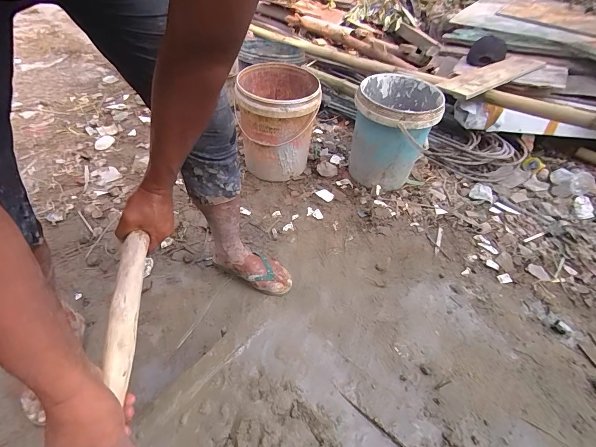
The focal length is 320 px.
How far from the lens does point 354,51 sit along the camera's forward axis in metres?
2.17

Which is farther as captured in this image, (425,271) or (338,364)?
(425,271)

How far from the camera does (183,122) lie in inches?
17.99

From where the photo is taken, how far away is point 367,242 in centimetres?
108.0

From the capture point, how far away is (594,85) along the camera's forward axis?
134.0 cm

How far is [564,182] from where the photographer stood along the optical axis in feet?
4.39

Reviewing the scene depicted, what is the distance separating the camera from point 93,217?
1089mm

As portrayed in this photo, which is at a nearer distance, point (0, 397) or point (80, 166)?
point (0, 397)

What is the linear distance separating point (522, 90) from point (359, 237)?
1127 millimetres

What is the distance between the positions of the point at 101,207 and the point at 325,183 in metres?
0.84

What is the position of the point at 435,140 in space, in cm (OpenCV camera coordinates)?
(64.9, -39.1, 149.2)

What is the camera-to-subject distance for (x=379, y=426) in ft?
1.92

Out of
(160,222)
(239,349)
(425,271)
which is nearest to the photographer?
(160,222)

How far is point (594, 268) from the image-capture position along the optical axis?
1.06m

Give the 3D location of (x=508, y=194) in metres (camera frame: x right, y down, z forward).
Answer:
(0.914, -0.127, 1.367)

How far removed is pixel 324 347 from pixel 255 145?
0.80 metres

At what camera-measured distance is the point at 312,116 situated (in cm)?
114.1

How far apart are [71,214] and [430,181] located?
4.496ft

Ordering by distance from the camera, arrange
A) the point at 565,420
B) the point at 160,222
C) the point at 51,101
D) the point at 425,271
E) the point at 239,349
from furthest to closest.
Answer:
1. the point at 51,101
2. the point at 425,271
3. the point at 565,420
4. the point at 239,349
5. the point at 160,222

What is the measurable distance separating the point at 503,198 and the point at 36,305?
151.9 cm

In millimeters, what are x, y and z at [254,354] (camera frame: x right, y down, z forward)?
(-89, 270, 648)

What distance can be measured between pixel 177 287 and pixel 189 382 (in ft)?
1.26

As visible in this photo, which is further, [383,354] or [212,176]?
[383,354]
